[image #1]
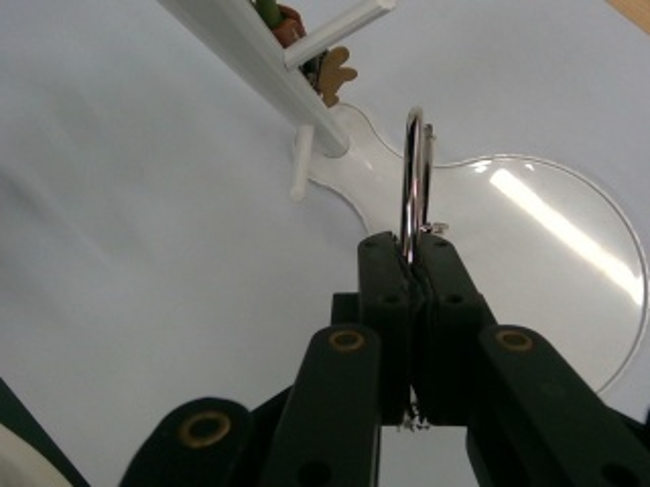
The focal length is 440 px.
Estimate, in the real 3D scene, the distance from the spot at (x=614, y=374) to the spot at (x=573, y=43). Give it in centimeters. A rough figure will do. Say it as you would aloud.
Twenty-one centimetres
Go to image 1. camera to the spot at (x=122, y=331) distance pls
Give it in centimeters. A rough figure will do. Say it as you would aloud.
Thirty-five centimetres
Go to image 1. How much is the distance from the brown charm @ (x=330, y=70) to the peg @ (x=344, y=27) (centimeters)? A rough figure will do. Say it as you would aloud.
Ten centimetres
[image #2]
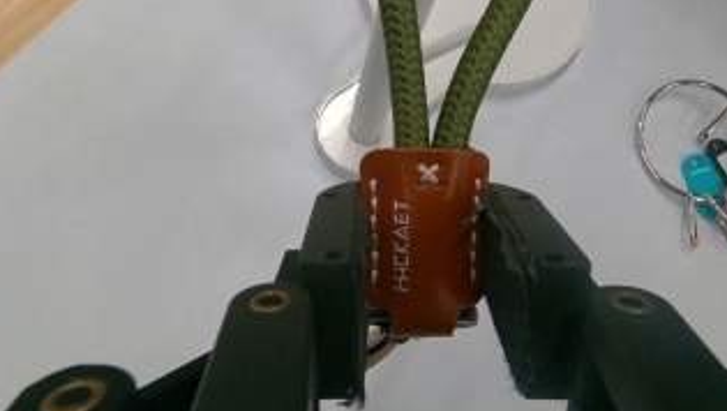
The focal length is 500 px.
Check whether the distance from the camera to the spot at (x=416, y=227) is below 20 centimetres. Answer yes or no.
Yes
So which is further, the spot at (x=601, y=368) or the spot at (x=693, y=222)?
The spot at (x=693, y=222)
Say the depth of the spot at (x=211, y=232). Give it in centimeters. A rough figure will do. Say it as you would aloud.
Twenty-nine centimetres
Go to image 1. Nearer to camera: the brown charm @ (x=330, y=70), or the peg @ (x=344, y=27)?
The peg
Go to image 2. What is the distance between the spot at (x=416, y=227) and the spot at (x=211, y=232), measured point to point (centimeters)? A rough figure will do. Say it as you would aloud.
Twenty-two centimetres
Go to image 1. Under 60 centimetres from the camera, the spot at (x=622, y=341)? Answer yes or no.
Yes
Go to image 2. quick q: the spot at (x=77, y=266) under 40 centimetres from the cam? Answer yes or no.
Yes
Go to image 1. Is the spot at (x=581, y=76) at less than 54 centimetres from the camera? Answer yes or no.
Yes
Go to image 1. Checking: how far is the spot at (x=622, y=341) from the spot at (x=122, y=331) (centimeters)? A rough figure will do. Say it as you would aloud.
Thirty-five centimetres
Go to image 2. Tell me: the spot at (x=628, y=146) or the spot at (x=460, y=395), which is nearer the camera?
The spot at (x=460, y=395)
